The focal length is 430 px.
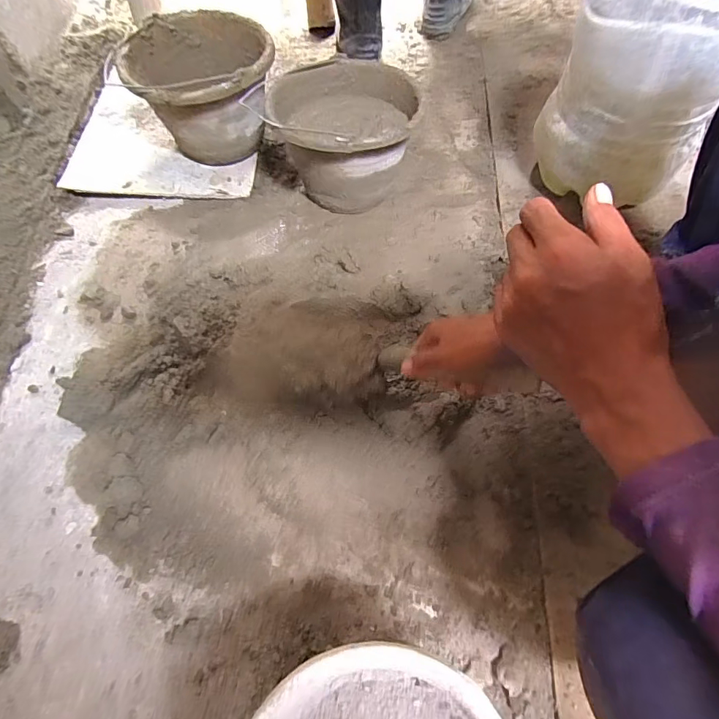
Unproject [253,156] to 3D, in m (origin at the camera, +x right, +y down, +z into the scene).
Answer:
(-0.196, -0.377, 0.815)

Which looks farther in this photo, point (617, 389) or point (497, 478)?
point (497, 478)

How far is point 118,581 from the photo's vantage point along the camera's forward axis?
0.519 m

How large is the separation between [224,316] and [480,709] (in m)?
0.495

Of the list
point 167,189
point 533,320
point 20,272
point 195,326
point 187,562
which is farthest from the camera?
point 167,189

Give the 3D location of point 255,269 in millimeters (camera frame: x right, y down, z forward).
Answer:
(-157, -137, 664)

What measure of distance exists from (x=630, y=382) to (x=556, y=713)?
409 mm

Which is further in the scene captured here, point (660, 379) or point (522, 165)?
point (522, 165)

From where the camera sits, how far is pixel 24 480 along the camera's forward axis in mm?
575

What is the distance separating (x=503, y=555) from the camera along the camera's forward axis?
517 mm

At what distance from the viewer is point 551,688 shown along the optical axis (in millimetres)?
454

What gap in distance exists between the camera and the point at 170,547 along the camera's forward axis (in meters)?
0.533

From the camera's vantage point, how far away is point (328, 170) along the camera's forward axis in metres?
0.671

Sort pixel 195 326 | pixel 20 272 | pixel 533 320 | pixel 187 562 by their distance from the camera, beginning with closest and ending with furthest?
pixel 533 320 → pixel 187 562 → pixel 195 326 → pixel 20 272

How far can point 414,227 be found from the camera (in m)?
0.753

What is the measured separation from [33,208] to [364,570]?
788mm

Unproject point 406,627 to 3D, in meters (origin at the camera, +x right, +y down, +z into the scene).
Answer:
(0.054, 0.303, 0.486)

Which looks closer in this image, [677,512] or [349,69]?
[677,512]

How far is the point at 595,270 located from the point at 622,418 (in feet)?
0.284

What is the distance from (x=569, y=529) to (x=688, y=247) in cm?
34.1

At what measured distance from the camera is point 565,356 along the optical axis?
0.263 m

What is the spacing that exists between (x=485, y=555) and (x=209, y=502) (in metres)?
0.350

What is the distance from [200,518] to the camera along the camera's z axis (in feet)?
1.796
